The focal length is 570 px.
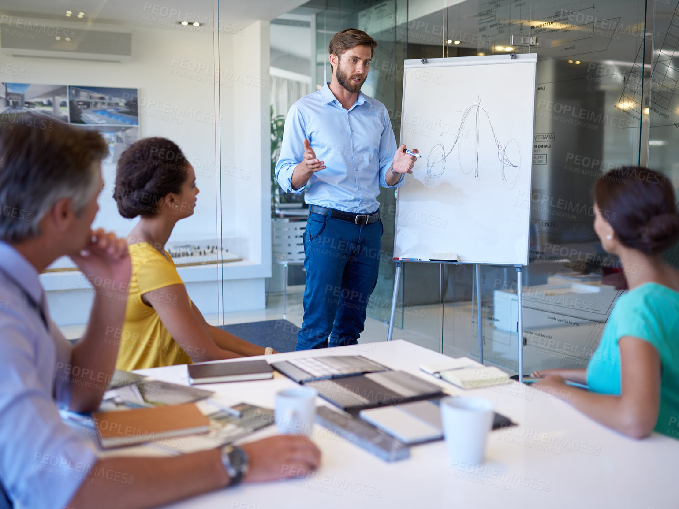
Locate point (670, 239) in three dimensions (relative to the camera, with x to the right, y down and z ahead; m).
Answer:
(0.73, -0.03, 1.26)

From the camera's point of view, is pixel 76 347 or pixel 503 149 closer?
pixel 76 347

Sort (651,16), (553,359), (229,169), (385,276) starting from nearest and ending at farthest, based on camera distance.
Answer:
(651,16) < (553,359) < (229,169) < (385,276)

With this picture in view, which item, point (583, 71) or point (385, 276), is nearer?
point (583, 71)

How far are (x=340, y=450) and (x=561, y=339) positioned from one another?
276 centimetres

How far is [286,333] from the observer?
443cm

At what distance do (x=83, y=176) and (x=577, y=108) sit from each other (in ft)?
9.81

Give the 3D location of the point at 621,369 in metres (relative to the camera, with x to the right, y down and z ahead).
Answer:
(0.56, 0.23, 1.13)

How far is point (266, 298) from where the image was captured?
4630mm

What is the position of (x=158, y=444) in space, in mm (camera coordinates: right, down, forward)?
(-313, 329, 996)

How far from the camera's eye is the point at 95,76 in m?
3.69

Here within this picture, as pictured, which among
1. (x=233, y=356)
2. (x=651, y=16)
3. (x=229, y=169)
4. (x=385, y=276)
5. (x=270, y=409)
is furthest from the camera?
(x=385, y=276)

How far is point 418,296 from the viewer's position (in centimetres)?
489

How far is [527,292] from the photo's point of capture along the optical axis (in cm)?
359

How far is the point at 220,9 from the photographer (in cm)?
398

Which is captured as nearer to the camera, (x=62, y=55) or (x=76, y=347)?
(x=76, y=347)

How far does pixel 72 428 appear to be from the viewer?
1.07 meters

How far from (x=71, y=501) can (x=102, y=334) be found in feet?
1.51

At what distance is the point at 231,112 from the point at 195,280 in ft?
4.00

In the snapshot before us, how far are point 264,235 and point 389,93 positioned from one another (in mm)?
1623

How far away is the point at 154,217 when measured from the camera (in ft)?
5.66

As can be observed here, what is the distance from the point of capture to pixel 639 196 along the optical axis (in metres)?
1.27

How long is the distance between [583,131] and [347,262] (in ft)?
5.09
